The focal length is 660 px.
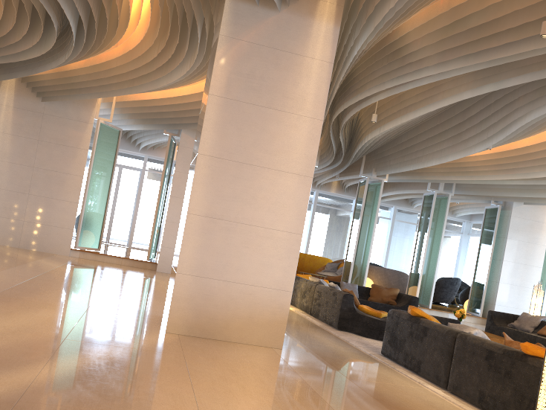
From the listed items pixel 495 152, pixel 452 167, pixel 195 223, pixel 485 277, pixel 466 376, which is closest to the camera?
pixel 466 376

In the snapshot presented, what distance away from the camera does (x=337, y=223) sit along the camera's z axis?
25.0 m

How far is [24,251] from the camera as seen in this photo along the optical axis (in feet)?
50.1

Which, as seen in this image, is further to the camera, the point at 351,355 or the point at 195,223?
the point at 351,355

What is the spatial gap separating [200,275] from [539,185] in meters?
11.7

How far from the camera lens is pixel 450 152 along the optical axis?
1330 centimetres

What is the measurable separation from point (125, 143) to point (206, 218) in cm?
1703

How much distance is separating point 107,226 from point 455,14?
59.9 ft

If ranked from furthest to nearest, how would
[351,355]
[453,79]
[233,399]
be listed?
[453,79] → [351,355] → [233,399]

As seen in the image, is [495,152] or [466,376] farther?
[495,152]

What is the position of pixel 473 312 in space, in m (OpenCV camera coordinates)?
(5.78, 3.08, 18.58)

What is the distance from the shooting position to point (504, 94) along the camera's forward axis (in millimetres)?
9489

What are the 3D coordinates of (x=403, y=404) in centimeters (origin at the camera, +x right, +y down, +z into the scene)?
(104, 160, 515)

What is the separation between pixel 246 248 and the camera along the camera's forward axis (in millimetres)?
6967

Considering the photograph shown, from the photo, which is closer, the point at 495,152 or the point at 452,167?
the point at 495,152

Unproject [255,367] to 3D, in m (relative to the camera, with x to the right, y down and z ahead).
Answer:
(-0.16, 1.42, 5.69)

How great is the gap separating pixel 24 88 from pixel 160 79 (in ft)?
18.7

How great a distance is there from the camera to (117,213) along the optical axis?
23593mm

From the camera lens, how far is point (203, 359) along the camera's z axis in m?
5.67

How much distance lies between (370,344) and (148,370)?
14.6 feet

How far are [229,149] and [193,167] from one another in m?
0.53

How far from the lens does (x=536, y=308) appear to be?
1415cm

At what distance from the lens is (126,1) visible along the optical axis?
434 inches
